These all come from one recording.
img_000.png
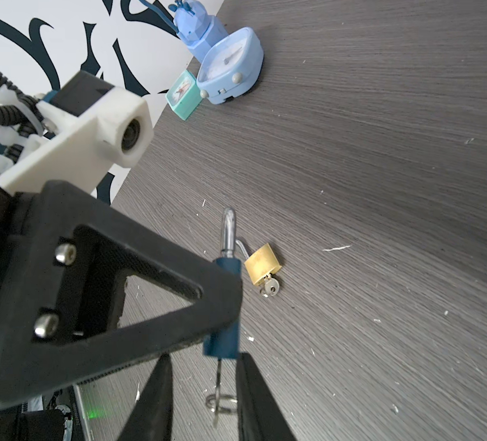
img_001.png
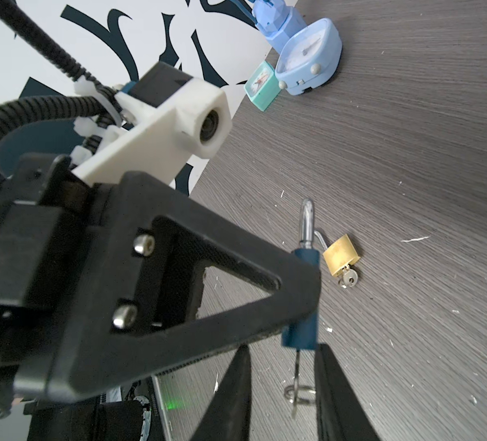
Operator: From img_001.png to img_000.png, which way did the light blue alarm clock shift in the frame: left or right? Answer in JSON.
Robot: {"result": "left"}
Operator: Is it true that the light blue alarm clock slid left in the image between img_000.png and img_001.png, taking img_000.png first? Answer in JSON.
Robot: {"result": "no"}
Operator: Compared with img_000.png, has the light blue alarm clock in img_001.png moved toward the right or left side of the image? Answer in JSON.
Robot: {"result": "right"}
